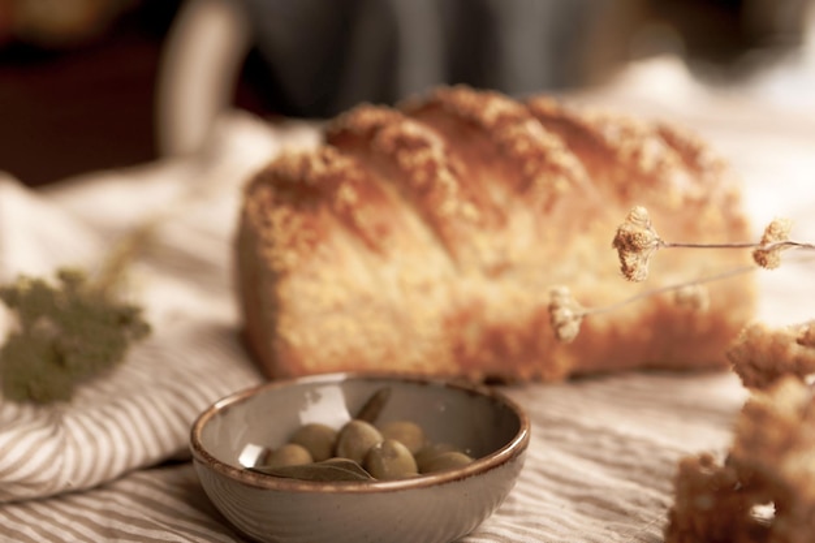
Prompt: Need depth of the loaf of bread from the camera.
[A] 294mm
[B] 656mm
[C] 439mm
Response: [B]

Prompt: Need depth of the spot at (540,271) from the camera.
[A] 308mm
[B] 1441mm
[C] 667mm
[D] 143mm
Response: [C]

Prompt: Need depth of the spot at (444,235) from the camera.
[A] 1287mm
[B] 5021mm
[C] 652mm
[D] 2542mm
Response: [C]

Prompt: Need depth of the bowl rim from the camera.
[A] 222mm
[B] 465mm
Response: [B]

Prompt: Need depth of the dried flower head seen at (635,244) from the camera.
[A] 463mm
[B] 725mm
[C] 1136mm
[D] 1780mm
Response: [A]

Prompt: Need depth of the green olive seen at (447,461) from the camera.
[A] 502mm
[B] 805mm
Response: [A]

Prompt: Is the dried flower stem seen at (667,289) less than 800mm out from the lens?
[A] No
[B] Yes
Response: [B]

